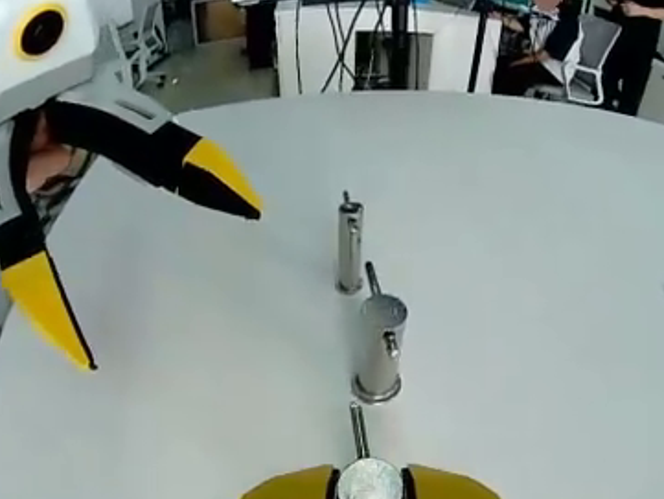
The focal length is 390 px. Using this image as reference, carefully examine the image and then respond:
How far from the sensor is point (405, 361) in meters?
0.212

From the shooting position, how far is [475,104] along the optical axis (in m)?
0.539

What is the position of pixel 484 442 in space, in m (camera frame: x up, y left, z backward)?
(-0.098, -0.079, -0.171)

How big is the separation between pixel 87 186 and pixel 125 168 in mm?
275

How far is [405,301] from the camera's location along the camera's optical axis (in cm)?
24.7

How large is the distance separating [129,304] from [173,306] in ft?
0.121

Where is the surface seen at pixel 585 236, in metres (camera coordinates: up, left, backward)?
(0.018, -0.229, -0.300)

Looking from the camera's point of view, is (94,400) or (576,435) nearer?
(576,435)

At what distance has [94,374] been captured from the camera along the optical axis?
20.5cm

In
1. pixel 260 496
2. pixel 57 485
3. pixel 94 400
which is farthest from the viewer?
pixel 94 400

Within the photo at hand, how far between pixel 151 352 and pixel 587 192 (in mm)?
435

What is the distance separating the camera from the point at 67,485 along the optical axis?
0.148 metres

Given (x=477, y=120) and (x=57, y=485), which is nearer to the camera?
(x=57, y=485)

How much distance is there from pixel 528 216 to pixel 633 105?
140.53 inches

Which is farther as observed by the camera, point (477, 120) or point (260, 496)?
point (477, 120)

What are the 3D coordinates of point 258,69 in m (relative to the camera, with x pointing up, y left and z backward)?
(1.721, 0.699, -3.375)

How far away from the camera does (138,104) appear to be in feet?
0.587

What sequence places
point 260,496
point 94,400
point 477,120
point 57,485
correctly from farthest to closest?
1. point 477,120
2. point 94,400
3. point 57,485
4. point 260,496

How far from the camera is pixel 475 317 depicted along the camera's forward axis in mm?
234

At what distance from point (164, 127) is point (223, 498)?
0.184m

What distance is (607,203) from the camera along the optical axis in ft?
1.133

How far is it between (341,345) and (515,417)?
0.357 feet

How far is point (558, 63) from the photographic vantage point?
6.045 ft
